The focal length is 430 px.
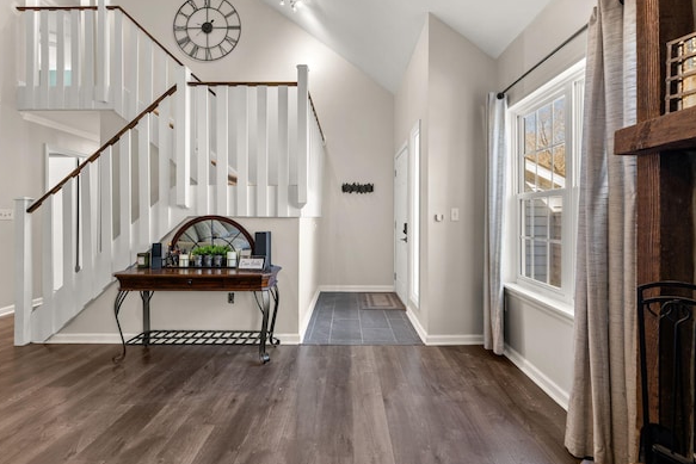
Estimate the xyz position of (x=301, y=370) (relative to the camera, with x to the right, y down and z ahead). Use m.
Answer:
(-0.34, 1.01, 3.14)

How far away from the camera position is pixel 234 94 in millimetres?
3842

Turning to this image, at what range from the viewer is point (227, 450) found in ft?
6.69

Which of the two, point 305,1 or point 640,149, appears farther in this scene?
point 305,1

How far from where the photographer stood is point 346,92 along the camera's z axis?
6.42 m

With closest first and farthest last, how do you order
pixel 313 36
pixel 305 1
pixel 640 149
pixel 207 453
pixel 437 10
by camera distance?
pixel 640 149, pixel 207 453, pixel 437 10, pixel 305 1, pixel 313 36

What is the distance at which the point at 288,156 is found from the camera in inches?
150

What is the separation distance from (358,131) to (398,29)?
6.96ft

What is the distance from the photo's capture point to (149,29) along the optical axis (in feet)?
21.1

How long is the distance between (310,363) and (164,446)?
1.37 metres

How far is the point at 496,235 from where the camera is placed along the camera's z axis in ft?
11.4

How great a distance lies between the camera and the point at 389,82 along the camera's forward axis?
603cm

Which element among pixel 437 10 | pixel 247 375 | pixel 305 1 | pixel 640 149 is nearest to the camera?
pixel 640 149

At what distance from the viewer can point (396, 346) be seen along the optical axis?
3734 millimetres

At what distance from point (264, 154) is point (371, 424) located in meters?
2.42

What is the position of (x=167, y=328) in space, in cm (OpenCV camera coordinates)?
(-159, 86, 380)

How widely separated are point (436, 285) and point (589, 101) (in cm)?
209

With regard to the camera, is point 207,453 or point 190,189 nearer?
point 207,453

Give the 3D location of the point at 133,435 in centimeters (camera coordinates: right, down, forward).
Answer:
(-109, 104, 217)

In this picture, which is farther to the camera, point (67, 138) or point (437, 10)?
point (67, 138)

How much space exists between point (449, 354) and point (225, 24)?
5.60 metres

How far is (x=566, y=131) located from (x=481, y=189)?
1070 mm

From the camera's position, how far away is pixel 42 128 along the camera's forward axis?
5.41 metres
